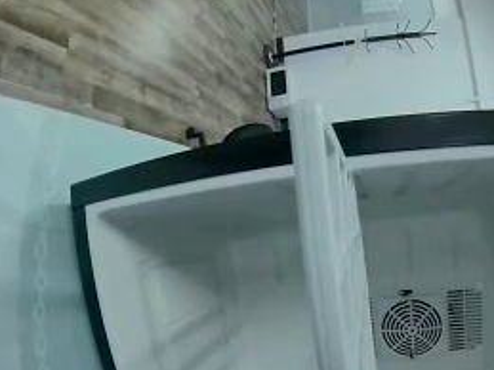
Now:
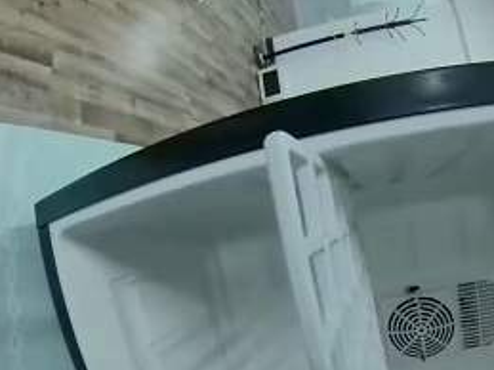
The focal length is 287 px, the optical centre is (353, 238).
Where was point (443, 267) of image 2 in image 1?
[435, 274]
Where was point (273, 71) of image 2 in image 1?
[281, 71]
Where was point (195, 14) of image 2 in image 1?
[210, 8]
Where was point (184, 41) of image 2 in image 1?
[197, 33]
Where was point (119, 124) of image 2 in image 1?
[127, 111]
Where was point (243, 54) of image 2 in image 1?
[253, 51]
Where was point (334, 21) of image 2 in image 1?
[345, 27]
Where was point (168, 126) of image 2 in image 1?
[175, 117]
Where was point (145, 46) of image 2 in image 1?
[159, 36]
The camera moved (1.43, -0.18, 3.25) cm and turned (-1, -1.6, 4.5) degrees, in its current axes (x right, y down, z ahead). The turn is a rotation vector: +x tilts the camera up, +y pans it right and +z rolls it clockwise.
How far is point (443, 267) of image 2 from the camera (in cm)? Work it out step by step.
Same point in image 1: (435, 274)
Lens distortion: small
Corrected for the turn = (435, 274) rotated by (1, 1.6, -4.5) degrees = (446, 262)
Shift in y = 262 − 267 = -5 px, too small to triangulate
Depth ≈ 33.5 cm
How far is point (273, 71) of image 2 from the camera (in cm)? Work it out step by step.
Same point in image 1: (281, 71)
Lens distortion: too large to triangulate
Depth ≈ 270.0 cm
